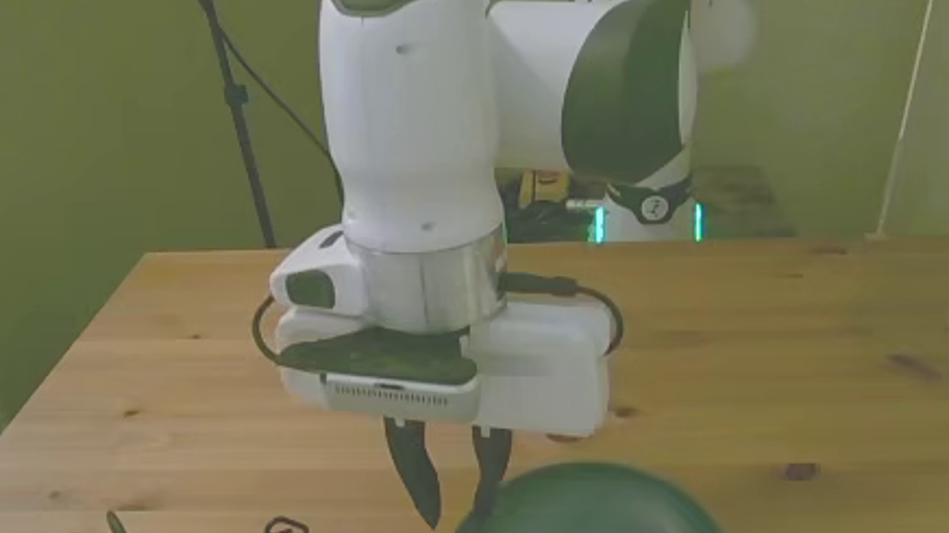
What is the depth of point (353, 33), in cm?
37.2
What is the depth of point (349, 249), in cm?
43.5
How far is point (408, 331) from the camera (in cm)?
45.5
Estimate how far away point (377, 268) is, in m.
0.425
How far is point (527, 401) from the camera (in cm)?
47.2
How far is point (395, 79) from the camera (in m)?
0.375
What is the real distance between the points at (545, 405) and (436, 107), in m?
0.177
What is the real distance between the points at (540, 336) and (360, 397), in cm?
12.5
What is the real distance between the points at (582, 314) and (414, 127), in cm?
13.6
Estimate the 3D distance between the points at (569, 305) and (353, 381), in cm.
14.0
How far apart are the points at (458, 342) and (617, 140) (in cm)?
13.9
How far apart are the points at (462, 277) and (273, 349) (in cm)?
14.1
